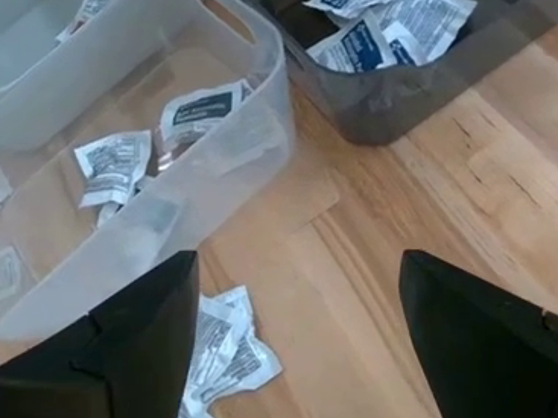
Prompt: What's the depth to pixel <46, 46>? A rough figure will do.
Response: 37 cm

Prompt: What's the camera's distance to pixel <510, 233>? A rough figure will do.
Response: 24 cm

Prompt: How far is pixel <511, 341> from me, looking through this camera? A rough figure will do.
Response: 7 cm

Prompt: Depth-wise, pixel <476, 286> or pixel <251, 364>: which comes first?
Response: pixel <476, 286>

